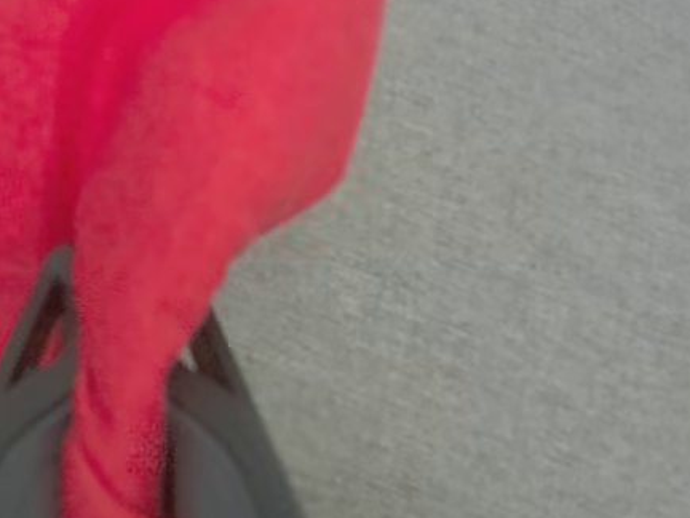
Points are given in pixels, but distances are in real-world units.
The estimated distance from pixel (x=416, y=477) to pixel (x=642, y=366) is 0.067 m.
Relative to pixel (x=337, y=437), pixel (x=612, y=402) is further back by 0.030 m.
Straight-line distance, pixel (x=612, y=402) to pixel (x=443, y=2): 0.111 m.
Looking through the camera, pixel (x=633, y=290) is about 0.221 m away.
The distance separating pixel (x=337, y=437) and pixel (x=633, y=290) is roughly 0.088 m.
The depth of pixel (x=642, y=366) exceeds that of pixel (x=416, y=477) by 0.031 m.
